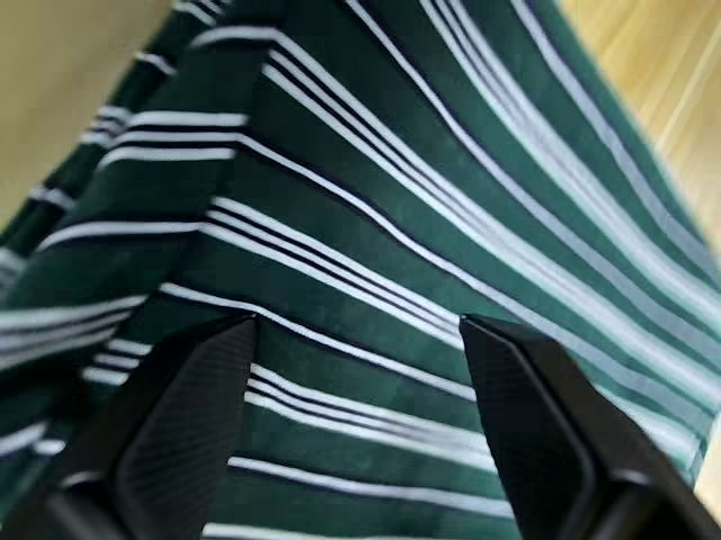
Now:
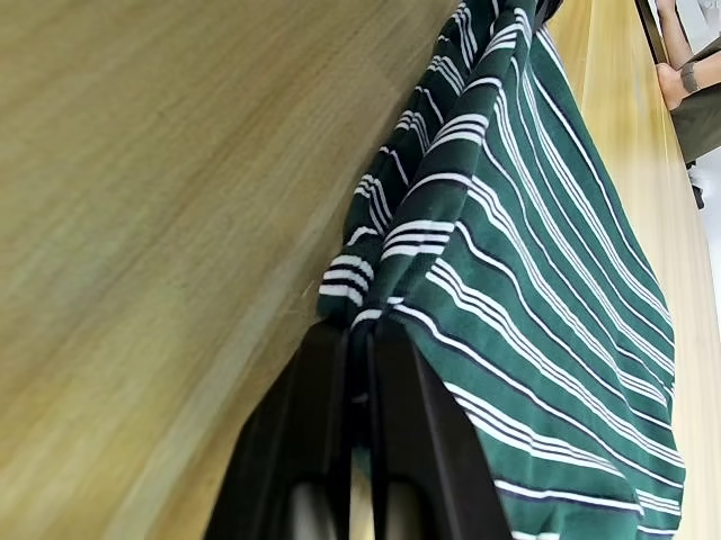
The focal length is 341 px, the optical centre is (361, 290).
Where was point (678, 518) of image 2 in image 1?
out of view
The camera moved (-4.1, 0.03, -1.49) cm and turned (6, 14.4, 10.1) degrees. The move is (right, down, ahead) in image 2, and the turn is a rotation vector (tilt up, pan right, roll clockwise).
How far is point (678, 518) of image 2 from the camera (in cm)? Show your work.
Match in image 1: out of view, so can't triangulate
Depth: about 23.6 cm
